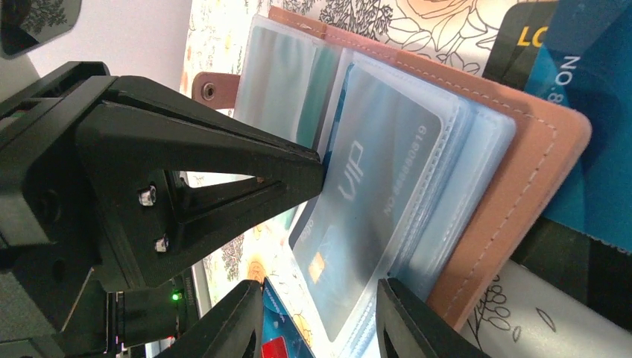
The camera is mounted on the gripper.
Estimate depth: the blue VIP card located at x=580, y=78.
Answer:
~6.1 centimeters
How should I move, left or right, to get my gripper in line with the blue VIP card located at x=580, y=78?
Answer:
Right
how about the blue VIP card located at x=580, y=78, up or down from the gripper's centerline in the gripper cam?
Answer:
Up
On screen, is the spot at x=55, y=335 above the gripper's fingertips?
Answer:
No
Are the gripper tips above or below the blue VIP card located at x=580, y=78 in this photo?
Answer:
Below
